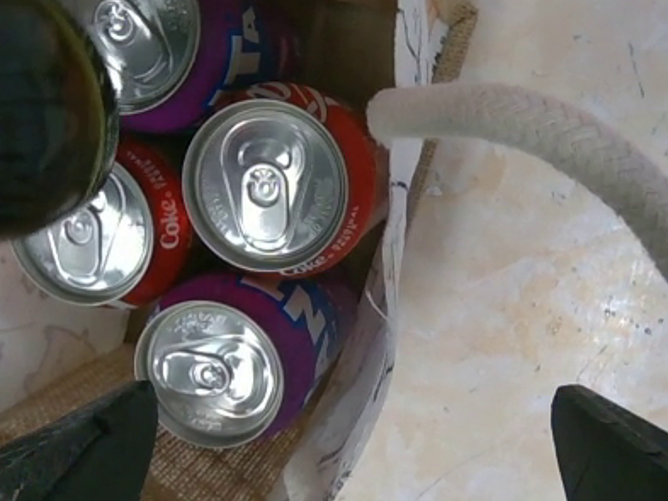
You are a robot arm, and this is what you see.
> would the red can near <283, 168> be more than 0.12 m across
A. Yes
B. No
B. No
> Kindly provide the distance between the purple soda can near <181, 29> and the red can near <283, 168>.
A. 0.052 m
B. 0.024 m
A. 0.052 m
